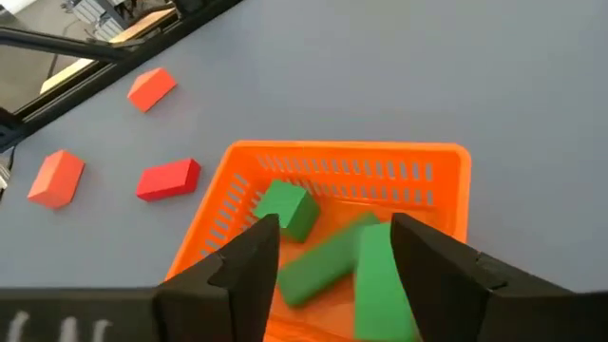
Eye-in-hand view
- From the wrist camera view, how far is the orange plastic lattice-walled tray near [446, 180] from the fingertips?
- Close to 3.3 in.
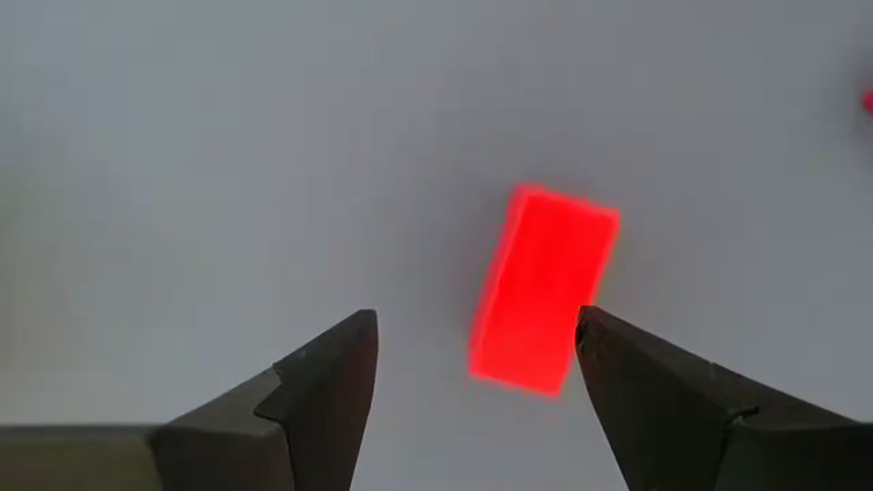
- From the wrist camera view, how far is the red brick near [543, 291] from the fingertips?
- Close to 1.4 in.
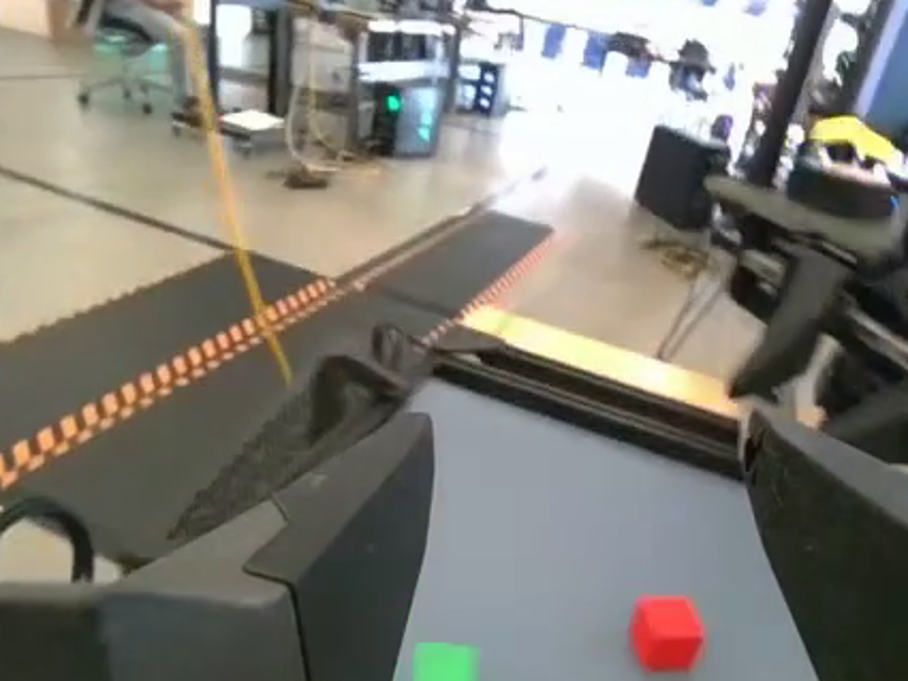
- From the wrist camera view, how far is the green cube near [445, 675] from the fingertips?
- Close to 10.8 in.
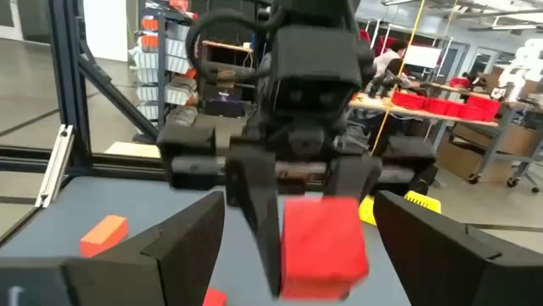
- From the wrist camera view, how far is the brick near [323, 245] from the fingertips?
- Close to 0.8 in.
